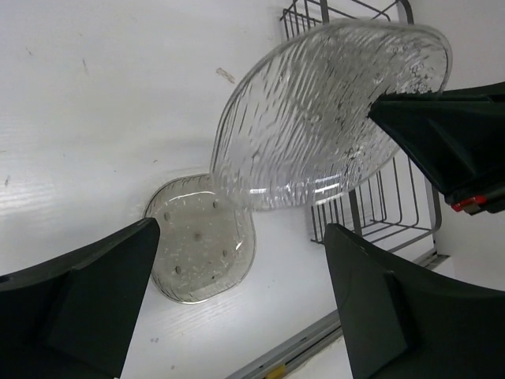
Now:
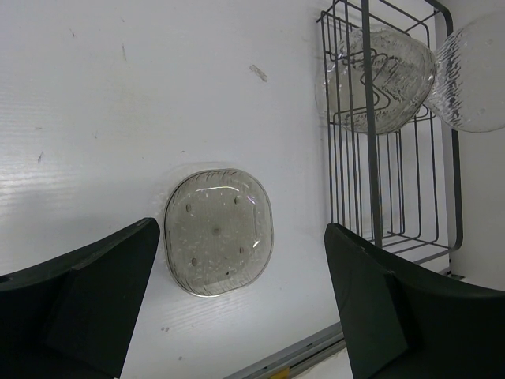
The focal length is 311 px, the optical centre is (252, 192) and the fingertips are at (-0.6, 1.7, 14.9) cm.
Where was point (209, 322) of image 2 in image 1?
[199, 328]
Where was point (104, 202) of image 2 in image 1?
[79, 219]
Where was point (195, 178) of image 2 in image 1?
[170, 185]
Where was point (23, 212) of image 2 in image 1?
out of view
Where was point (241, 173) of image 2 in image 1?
[216, 177]
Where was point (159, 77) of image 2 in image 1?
[124, 89]
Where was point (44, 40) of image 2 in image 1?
out of view
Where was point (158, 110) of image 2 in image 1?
[125, 122]
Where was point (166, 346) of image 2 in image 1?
[157, 356]
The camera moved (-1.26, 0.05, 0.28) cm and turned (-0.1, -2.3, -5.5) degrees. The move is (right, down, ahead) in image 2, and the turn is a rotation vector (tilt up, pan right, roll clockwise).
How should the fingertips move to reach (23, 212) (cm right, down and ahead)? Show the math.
Match in image 1: out of view, so can't triangulate
Depth by eye ≈ 26.3 cm
Right of the camera ≈ -19.7 cm
Down from the camera ≈ 1.7 cm
Offset = (right, down, depth) − fingertips = (-19.7, 1.7, 26.3) − (-0.6, 1.7, 14.9) = (-19.1, 0.0, 11.4) cm
If I closed now, would that point be between the fingertips? no
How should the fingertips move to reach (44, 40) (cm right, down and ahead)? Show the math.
Match in image 1: out of view, so can't triangulate
Depth by eye ≈ 27.5 cm
Right of the camera ≈ -18.7 cm
Down from the camera ≈ -13.6 cm
Offset = (right, down, depth) − fingertips = (-18.7, -13.6, 27.5) − (-0.6, 1.7, 14.9) = (-18.1, -15.3, 12.6) cm
If I closed now, would that point be between the fingertips? no
